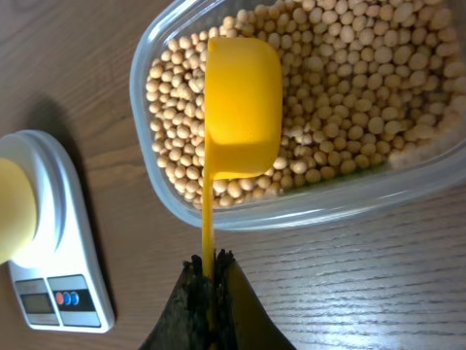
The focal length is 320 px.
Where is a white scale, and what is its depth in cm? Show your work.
Pixel: (56, 278)
Edges: (19, 132), (71, 331)
Apparent span = sqrt((71 - 19)^2 + (331 - 132)^2) = 206 px
Real span: about 21.3 cm
Distance = focal length * real span / apparent span = 320 * 21.3 / 206 = 33.1 cm
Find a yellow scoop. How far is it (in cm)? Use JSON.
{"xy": [245, 76], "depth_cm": 12.0}
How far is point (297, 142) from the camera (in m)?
0.154
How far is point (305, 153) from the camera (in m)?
0.152
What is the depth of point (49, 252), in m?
0.315
